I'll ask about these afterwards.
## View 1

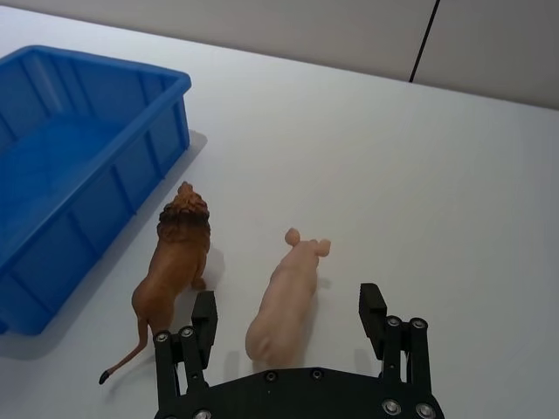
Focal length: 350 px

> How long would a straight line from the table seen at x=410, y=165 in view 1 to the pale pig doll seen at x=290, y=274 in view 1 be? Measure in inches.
7.9
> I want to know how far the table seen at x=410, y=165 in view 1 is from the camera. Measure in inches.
13.7
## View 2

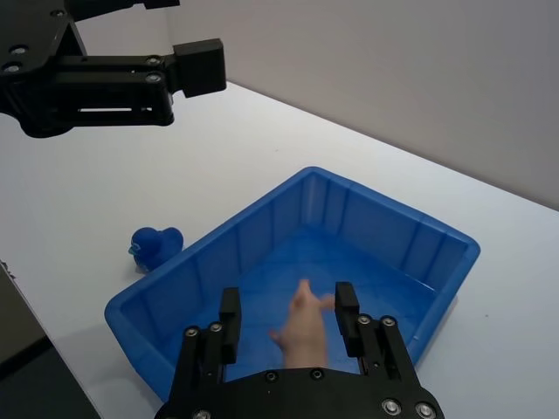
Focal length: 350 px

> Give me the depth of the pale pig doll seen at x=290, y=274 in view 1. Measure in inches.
8.4
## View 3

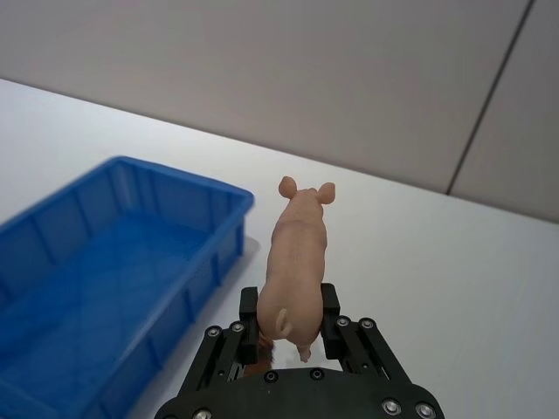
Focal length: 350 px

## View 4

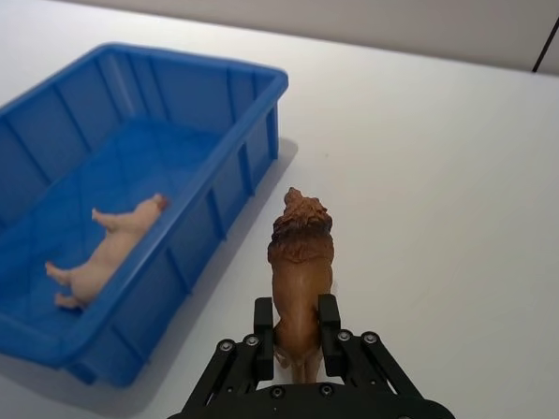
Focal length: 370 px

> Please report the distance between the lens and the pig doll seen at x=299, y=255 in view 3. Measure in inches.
6.6
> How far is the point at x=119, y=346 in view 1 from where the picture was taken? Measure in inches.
8.5
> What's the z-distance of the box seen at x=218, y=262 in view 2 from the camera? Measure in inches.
11.5
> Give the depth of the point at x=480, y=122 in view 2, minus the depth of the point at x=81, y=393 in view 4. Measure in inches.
9.7
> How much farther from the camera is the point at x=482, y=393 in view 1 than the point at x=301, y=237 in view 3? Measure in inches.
1.3
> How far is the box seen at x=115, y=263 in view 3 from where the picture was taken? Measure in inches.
13.9
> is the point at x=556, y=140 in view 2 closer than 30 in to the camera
yes
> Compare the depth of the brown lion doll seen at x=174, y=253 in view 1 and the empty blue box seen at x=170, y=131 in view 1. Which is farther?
empty blue box
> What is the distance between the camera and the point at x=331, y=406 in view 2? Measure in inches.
3.9
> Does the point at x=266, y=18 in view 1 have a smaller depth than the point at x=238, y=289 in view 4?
no
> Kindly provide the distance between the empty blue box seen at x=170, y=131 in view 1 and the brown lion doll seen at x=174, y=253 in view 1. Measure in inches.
5.9
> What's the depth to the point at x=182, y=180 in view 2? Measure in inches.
18.2
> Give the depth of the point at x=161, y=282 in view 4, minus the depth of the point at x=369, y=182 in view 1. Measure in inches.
-5.1
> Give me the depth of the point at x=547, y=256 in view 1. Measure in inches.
10.9
